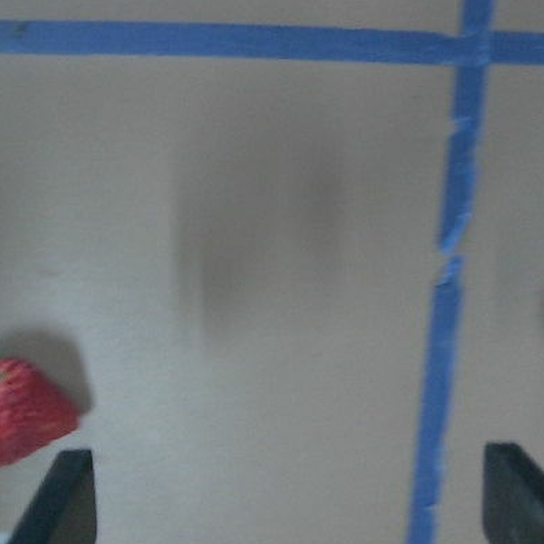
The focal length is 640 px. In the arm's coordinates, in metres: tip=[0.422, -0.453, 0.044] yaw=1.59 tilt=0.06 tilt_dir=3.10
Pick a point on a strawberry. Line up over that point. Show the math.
Strawberry: pixel (6, 411)
Spot straight below the gripper: (275, 403)
Offset right in the image ≈ -0.077 m
Offset up in the image ≈ 0.007 m
Image right, in the arm's axes = (cos(yaw), sin(yaw)) = (cos(1.59), sin(1.59)) = (-0.019, 1.000)
Image up, in the arm's axes = (-sin(yaw), cos(yaw)) = (-1.000, -0.019)
Move = offset right × image right + offset up × image up = -0.077 × (-0.019, 1.000) + 0.007 × (-1.000, -0.019) = (-0.006, -0.077) m
New position = tip + move = (0.422, -0.453) + (-0.006, -0.077) = (0.416, -0.530) m
Length of the move = √((-0.006)² + (-0.077)²) = 0.077 m
Lined up to begin with (within 0.02 m)? 0.077 ≥ 0.02, so no
